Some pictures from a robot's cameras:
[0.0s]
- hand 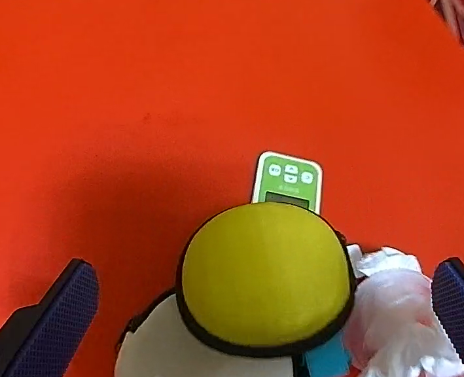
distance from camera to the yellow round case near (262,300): 15.7 cm
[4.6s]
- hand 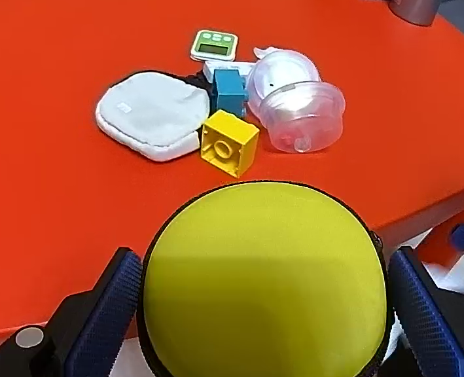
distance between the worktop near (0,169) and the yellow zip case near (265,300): 22.6 cm
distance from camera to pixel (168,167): 26.6 cm
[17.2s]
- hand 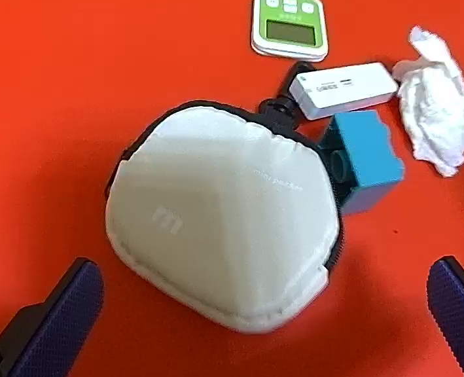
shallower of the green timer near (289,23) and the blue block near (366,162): the blue block
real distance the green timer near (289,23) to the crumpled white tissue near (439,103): 8.8 cm
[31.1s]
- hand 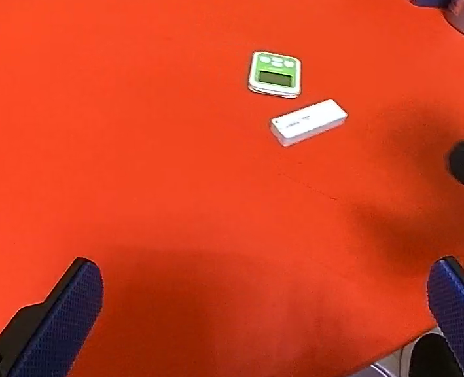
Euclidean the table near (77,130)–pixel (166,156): 6.8 cm
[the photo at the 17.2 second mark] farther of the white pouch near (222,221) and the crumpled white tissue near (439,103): the crumpled white tissue
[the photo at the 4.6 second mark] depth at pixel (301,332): 10.2 cm
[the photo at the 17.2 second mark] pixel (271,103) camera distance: 17.4 cm
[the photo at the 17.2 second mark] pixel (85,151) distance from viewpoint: 16.3 cm
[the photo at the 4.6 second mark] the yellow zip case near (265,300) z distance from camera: 10.6 cm
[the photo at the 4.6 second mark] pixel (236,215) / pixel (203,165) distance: 15.4 cm
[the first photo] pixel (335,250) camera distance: 17.0 cm
